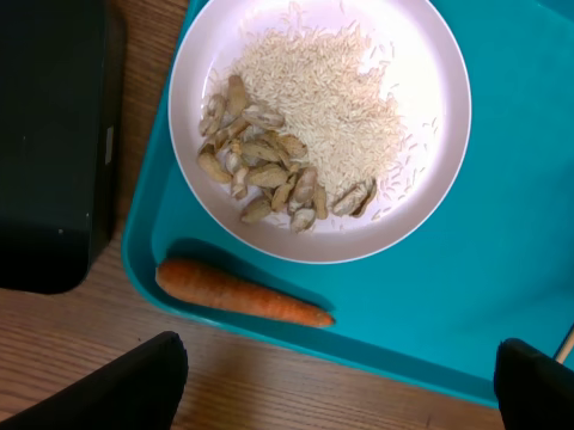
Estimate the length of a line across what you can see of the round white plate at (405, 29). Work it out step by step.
Real size ≈ 18.6 cm
Opposite edges: (171, 131), (468, 131)
Apparent size = 468 - 171 = 297 px
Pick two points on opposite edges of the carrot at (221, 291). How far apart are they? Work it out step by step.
Real size ≈ 12.4 cm
Opposite edges: (156, 270), (325, 326)
Apparent size = sqrt((325 - 156)^2 + (326 - 270)^2) = 178 px
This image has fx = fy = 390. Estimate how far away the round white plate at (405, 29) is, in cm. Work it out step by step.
Distance = focal length * real size / apparent size = 390 * 18.6 / 297 = 24.4 cm
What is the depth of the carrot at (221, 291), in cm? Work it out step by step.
Distance = focal length * real size / apparent size = 390 * 12.4 / 178 = 27.2 cm
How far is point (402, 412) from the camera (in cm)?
33.8
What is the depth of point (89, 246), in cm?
23.2
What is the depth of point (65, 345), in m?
0.29
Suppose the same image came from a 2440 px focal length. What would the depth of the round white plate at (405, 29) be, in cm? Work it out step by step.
Distance = focal length * real size / apparent size = 2440 * 18.6 / 297 = 152.8 cm
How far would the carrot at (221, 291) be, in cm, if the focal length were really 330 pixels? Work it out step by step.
Distance = focal length * real size / apparent size = 330 * 12.4 / 178 = 23.0 cm
